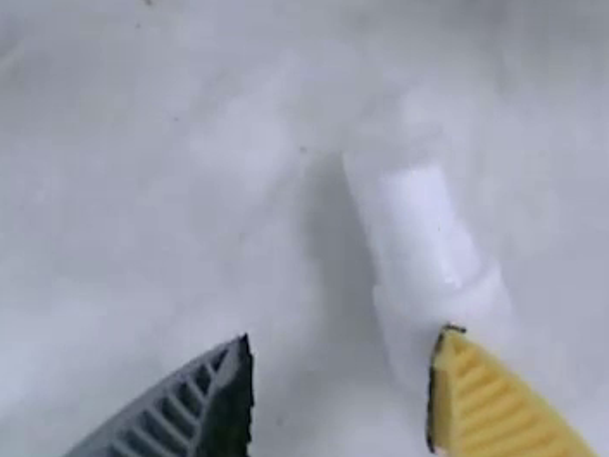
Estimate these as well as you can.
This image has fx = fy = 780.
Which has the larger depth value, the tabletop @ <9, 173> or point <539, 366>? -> point <539, 366>
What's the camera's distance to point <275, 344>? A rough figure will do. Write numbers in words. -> one hundred sixty-six millimetres
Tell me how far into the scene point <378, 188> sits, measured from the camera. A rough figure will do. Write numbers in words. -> one hundred fifty-one millimetres
